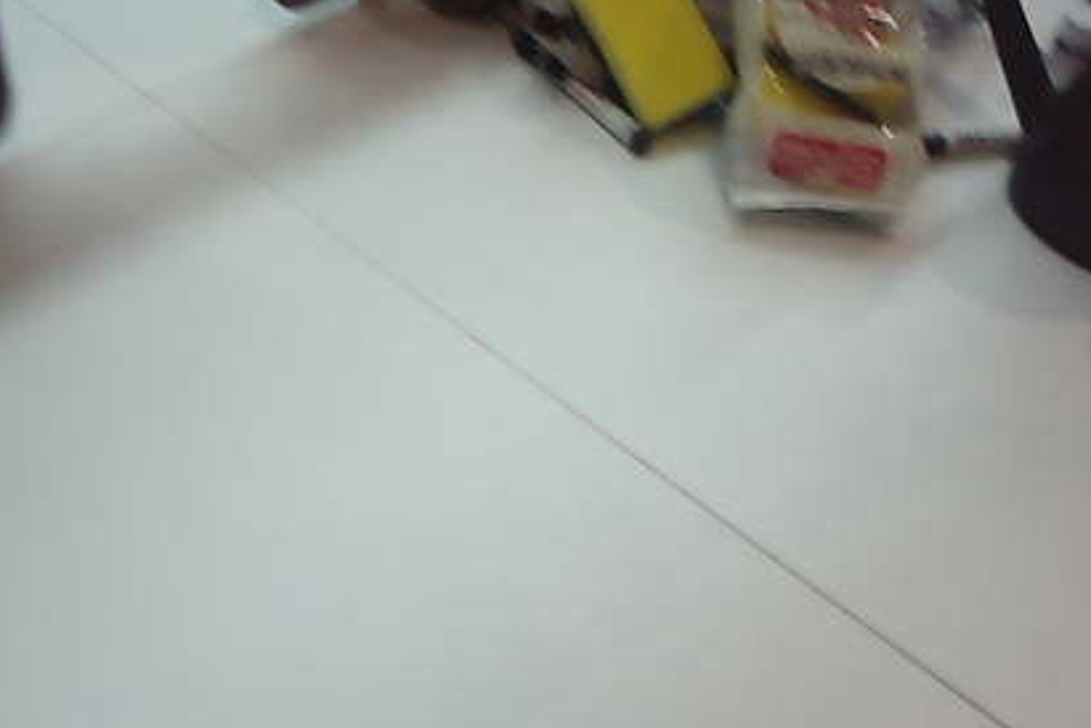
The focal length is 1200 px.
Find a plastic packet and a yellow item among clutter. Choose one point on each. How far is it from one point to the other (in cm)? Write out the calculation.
Plastic packet: pixel (824, 128), depth ≈ 73.6 cm
Yellow item among clutter: pixel (641, 14), depth ≈ 80.1 cm
Difference in the image plane ≈ 13.6 cm
Depth difference = 80.1 - 73.6 = 6.5 cm
Straight-line distance = sqrt(difference in the image plane^2 + depth difference^2) = sqrt(13.6^2 + 6.5^2) = 15.1 cm
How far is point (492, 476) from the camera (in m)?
0.621
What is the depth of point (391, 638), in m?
0.553
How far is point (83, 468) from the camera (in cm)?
60.0
